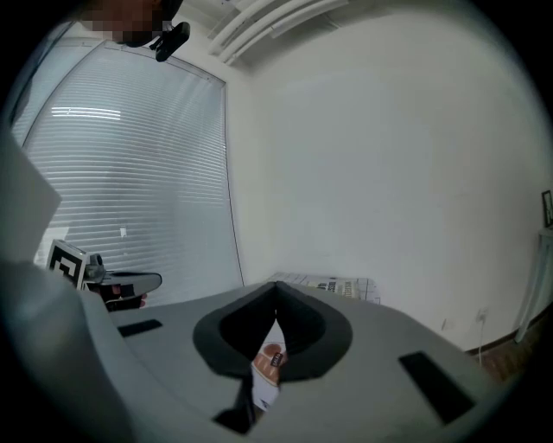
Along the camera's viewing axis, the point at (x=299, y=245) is 80 centimeters out.
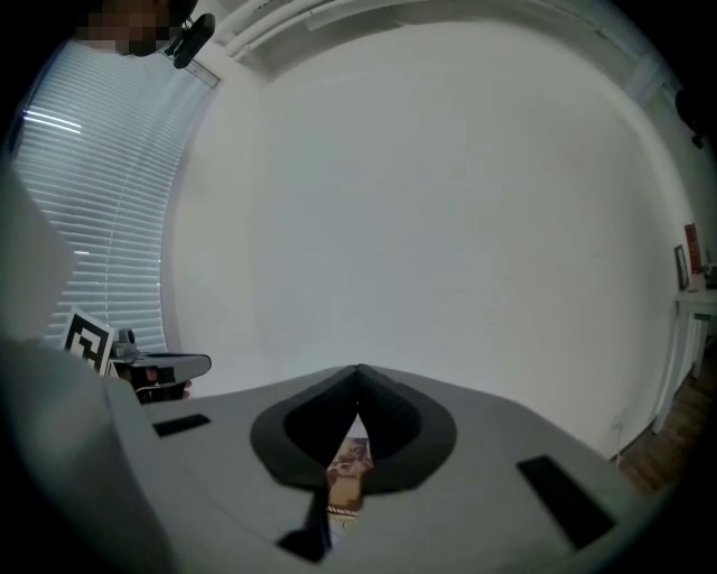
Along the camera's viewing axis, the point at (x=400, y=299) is 40 centimeters out.
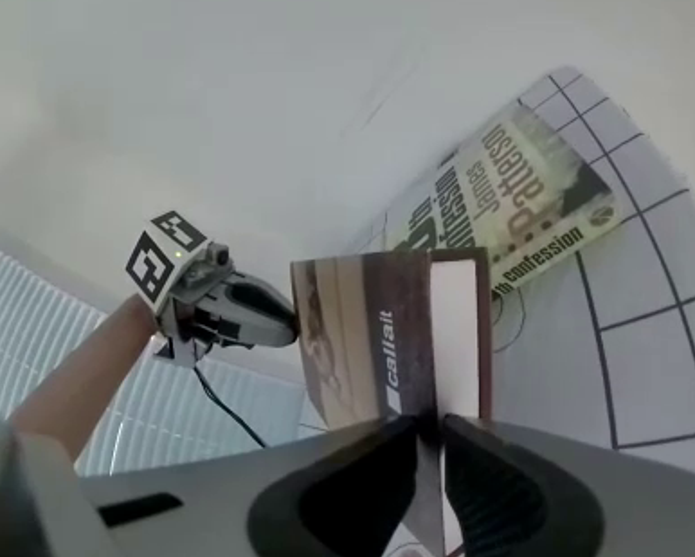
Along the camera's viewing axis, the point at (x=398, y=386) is 12 centimeters out.
